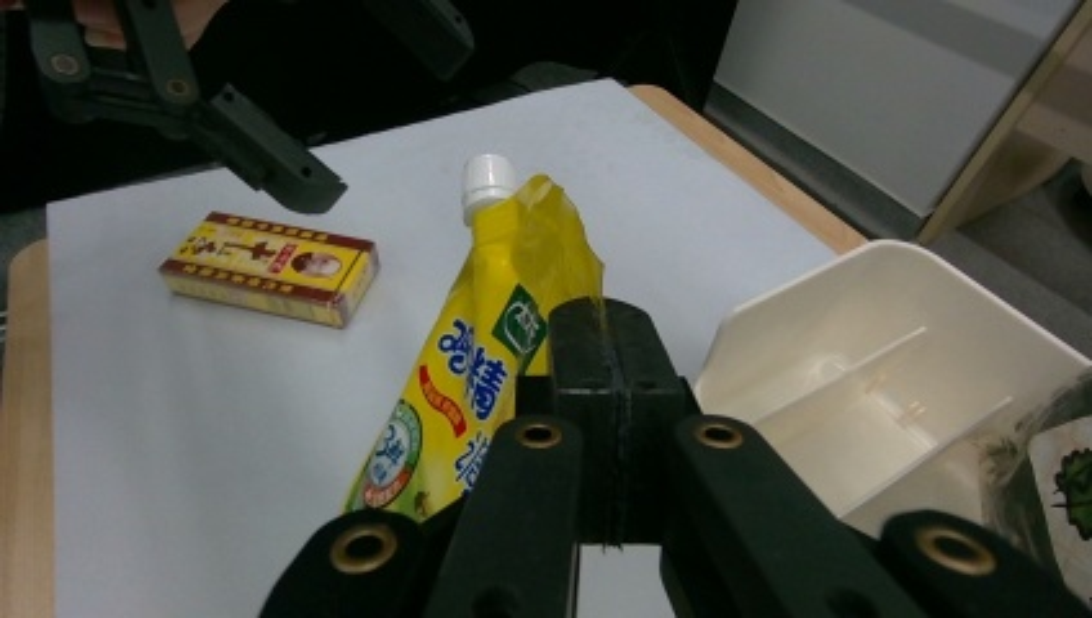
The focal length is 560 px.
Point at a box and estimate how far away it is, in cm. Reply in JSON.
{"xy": [282, 269], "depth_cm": 34.8}
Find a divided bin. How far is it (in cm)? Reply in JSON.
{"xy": [876, 364], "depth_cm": 28.1}
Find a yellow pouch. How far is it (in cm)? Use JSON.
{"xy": [531, 266], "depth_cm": 17.3}
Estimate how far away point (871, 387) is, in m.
0.318
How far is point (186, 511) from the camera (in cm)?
27.1
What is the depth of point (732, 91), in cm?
166.7
